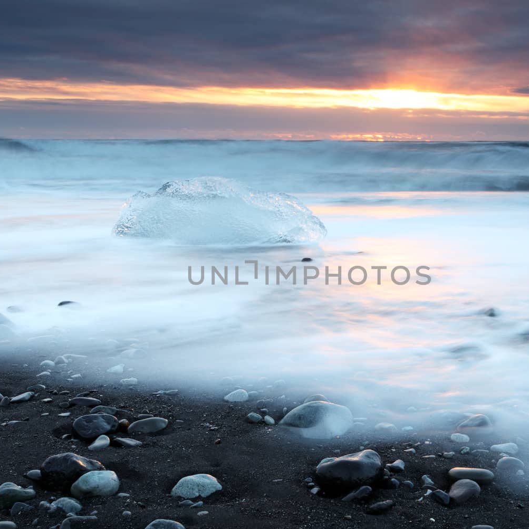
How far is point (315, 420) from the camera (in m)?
1.978
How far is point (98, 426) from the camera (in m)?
1.915
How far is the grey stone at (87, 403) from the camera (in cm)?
213.3
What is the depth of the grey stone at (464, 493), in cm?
157.8
